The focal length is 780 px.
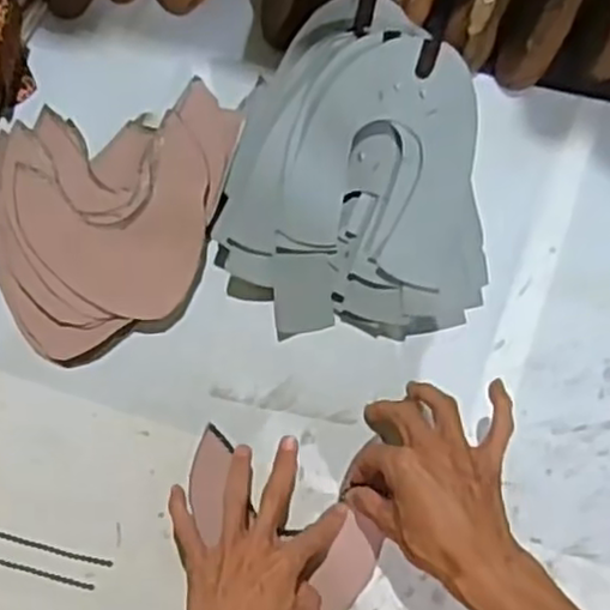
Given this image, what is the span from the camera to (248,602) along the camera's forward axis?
509mm

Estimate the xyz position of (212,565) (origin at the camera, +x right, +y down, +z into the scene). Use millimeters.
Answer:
(-65, 188, 544)

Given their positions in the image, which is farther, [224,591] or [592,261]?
[592,261]

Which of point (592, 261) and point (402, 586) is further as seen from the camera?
point (592, 261)

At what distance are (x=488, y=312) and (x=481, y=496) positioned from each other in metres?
0.190

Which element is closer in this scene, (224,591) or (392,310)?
(224,591)

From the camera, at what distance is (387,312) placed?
655 mm

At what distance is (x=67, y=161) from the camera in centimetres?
68.6

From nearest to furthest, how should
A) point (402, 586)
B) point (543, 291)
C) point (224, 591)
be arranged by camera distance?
point (224, 591)
point (402, 586)
point (543, 291)

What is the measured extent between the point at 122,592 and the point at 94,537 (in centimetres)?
5.3

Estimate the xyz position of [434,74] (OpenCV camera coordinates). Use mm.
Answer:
(88, -161, 628)

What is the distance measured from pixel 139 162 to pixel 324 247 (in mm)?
175

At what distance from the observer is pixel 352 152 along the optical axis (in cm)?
64.6

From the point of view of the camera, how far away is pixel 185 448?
638mm

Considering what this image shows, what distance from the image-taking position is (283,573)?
53.1 cm

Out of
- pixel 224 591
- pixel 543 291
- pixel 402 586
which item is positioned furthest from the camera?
pixel 543 291

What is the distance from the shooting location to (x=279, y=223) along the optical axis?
0.650 metres

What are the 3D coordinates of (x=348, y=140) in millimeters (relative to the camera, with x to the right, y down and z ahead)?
(29, -121, 642)

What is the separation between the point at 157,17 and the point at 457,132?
0.297 metres

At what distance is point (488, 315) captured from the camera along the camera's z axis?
68.1 centimetres

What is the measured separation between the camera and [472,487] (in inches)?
21.36

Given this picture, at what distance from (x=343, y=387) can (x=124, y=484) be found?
201 millimetres
